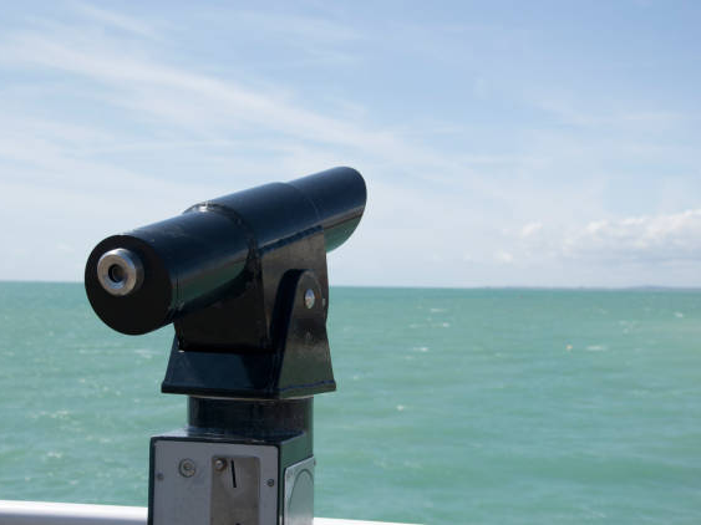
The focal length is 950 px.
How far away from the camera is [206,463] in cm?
120

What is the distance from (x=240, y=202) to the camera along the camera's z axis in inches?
50.8

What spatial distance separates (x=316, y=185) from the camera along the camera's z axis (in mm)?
1497

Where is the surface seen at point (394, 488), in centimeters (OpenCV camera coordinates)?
(70, 365, 1534)

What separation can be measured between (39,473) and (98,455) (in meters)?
1.52

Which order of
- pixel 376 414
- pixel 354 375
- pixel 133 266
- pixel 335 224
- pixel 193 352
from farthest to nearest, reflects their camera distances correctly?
pixel 354 375 > pixel 376 414 > pixel 335 224 > pixel 193 352 > pixel 133 266

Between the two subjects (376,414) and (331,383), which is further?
(376,414)

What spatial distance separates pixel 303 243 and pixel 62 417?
71.8 feet

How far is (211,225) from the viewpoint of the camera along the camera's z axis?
120cm

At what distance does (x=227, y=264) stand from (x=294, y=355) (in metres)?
0.16

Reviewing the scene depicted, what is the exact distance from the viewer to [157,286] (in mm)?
1100

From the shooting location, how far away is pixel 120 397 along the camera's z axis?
82.6ft

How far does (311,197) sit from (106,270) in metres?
0.43

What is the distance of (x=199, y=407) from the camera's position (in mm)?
1261

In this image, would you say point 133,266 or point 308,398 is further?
point 308,398

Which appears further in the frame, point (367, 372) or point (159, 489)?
point (367, 372)

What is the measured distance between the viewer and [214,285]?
3.89 feet

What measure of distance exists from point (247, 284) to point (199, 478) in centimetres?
26

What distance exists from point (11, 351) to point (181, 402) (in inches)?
649

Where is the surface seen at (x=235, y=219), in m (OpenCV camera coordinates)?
(-0.15, -0.06, 1.26)

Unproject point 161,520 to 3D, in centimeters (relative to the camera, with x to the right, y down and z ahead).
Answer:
(-24, 33, 122)

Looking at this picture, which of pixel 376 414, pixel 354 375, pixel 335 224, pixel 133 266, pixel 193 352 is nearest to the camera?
pixel 133 266

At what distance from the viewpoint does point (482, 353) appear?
39.5 metres
